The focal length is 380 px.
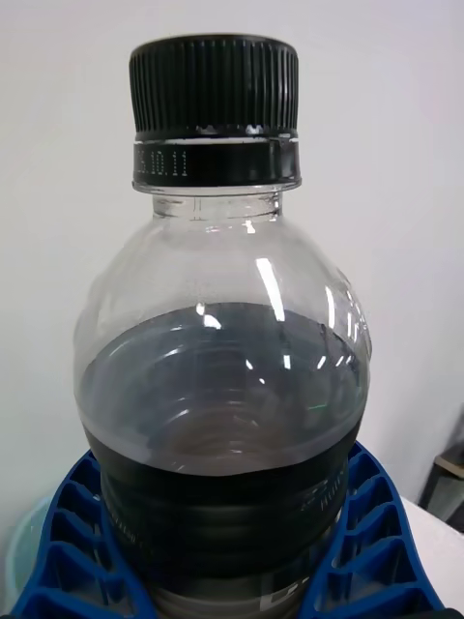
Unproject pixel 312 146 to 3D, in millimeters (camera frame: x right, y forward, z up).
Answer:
(90, 415, 181)

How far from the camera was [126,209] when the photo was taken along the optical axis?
0.291 meters

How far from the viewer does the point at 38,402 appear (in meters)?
0.288

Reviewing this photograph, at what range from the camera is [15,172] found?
0.234m

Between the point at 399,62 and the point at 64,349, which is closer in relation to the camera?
the point at 64,349

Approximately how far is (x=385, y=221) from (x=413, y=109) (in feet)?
0.505

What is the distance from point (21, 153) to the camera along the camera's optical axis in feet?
0.766

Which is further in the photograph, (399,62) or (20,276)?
(399,62)

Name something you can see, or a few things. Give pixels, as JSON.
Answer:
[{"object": "PET bottle", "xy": [221, 386]}]

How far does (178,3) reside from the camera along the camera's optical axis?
0.887ft

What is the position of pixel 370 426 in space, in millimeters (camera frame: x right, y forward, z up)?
(295, 797, -241)

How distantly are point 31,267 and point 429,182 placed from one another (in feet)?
2.027

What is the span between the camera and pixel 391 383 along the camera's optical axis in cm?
79.9

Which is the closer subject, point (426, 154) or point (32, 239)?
point (32, 239)

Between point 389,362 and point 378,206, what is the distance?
1.125 feet

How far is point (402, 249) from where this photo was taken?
0.637m

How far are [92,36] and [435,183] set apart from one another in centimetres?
59.0

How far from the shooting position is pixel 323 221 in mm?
470
